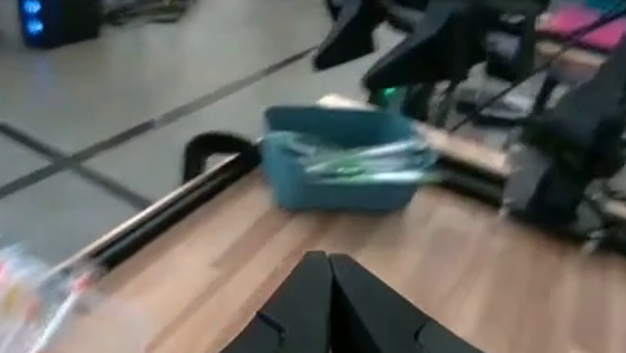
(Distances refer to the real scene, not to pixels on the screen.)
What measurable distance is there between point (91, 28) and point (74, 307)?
354.2cm

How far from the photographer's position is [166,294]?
0.45 metres

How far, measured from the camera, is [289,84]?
3.28 m

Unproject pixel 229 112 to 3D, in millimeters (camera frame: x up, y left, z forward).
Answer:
(359, 474, 2813)

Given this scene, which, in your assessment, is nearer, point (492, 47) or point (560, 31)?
point (492, 47)

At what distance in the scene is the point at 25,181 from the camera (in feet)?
6.37

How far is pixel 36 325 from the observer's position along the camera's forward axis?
303mm

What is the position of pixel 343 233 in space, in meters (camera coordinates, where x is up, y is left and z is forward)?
(-0.066, -0.035, 0.583)

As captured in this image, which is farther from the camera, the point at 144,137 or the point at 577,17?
the point at 144,137

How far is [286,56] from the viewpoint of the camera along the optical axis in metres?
3.74

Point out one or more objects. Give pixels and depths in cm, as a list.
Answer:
- blue bin [343, 174]: 61.1 cm

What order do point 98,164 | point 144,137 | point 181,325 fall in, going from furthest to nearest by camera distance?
1. point 144,137
2. point 98,164
3. point 181,325

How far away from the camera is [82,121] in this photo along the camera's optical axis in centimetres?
244.8

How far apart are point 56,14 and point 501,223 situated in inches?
129.69

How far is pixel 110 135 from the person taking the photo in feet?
7.78

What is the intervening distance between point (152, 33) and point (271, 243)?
355.6 centimetres

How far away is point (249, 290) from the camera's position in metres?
0.48

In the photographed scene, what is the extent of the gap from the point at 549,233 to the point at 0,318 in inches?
24.21
